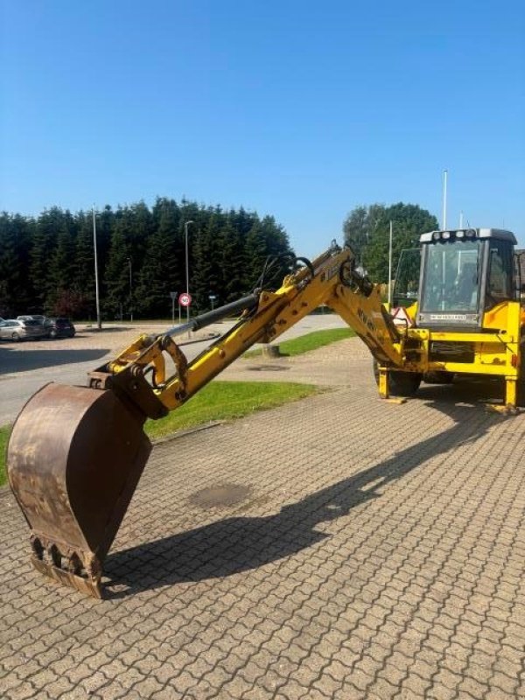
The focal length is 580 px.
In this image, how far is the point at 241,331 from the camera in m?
5.24

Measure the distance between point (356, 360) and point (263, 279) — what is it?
13.3m

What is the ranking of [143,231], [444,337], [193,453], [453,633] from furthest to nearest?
[143,231]
[444,337]
[193,453]
[453,633]

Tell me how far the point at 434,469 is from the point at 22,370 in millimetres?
17295

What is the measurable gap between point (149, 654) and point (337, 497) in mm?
2846

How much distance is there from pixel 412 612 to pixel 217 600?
1284mm

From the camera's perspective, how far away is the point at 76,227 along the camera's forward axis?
71.4m

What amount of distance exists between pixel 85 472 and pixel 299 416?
607cm

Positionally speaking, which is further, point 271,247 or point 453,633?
point 271,247

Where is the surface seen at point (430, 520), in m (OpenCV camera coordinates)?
(1.51, 1.54, 5.20)

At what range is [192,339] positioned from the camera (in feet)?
101

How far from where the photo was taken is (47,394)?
411 cm

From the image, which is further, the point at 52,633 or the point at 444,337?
the point at 444,337

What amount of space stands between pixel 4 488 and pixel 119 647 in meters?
3.52

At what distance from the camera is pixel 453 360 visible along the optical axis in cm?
973

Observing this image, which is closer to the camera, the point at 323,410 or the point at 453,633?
the point at 453,633

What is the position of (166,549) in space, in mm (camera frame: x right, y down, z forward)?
(-779, 1619, 4680)

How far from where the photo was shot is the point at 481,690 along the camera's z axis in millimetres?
2984

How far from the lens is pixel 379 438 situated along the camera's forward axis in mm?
7977

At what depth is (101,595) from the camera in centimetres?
391

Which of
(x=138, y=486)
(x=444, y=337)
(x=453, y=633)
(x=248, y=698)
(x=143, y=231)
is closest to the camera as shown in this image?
(x=248, y=698)

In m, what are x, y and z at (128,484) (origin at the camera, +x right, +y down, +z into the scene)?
(-0.95, 0.95, 4.06)

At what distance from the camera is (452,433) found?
8.21 metres
